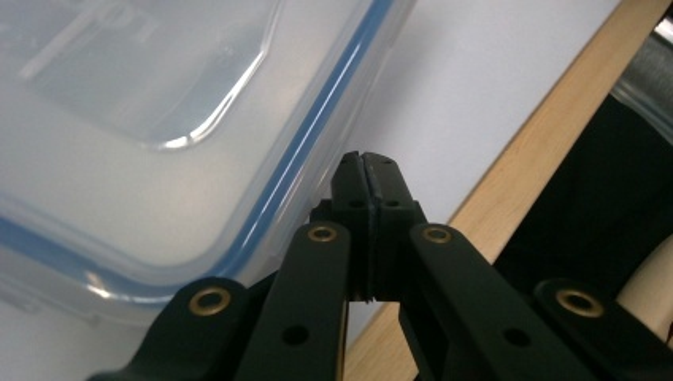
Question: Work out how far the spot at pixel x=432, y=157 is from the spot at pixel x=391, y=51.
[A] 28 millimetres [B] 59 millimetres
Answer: B

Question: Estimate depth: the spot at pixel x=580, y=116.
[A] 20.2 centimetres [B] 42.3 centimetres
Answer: A

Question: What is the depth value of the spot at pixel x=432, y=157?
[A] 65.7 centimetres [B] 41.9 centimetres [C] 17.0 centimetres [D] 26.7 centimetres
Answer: C

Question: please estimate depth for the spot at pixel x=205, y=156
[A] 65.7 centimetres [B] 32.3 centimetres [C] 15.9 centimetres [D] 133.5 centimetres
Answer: C

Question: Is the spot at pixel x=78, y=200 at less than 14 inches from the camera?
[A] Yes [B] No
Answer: A

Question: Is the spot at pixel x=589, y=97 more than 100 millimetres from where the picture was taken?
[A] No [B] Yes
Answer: B

